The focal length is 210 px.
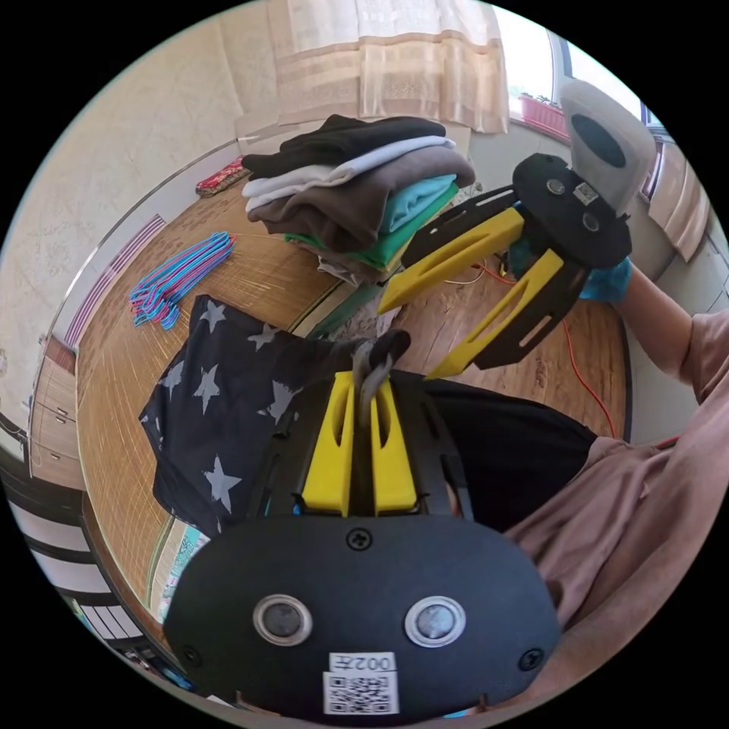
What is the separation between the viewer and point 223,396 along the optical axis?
1.055ft

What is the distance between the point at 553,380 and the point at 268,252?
1.347 metres

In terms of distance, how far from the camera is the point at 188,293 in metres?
0.515

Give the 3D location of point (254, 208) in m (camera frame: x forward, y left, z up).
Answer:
(0.299, 0.213, 0.303)

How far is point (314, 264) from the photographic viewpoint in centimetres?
47.9

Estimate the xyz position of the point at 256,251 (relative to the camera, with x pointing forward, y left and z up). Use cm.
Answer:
(54.5, 34.2, 36.3)

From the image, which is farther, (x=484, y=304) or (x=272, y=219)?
(x=484, y=304)

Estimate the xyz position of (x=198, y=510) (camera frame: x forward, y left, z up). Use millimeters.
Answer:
(252, 293, -242)

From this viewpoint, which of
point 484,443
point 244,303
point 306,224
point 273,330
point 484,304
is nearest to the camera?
point 484,443

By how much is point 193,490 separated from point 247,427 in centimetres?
17.3

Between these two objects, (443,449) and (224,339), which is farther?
(224,339)

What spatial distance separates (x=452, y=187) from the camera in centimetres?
36.5

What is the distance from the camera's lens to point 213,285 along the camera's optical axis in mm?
506

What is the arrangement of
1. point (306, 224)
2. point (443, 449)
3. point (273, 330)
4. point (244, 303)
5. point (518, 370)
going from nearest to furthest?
1. point (443, 449)
2. point (306, 224)
3. point (273, 330)
4. point (244, 303)
5. point (518, 370)

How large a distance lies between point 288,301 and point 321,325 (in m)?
0.110

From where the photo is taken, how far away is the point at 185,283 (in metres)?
0.483

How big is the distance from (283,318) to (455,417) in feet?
1.182

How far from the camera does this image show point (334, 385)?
0.107 meters

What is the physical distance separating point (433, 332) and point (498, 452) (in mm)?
898

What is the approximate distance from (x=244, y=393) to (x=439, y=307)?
1028 millimetres

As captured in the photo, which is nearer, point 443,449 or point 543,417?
point 443,449

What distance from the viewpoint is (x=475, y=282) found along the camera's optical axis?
3.688ft

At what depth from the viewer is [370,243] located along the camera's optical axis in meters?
0.242
